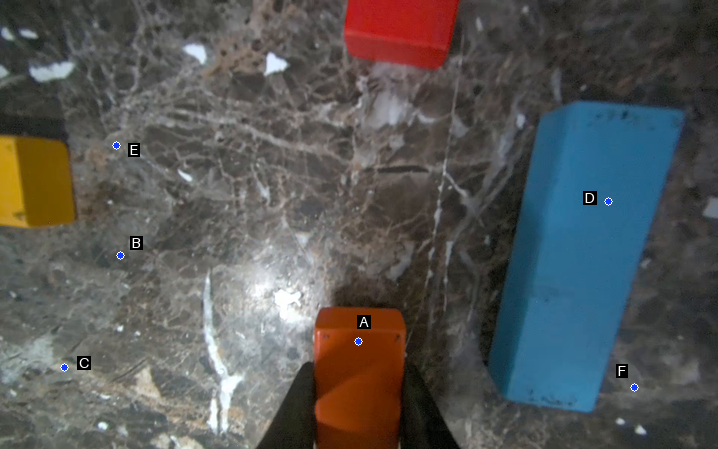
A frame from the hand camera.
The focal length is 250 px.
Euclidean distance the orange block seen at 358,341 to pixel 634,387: 10.5 cm
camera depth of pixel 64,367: 11.8 cm
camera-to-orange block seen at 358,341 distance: 8.0 cm
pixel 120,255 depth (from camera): 10.4 cm
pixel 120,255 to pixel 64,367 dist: 6.5 cm
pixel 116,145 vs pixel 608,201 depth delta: 2.6 cm
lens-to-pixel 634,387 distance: 9.3 cm
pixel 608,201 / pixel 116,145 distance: 16.5 cm
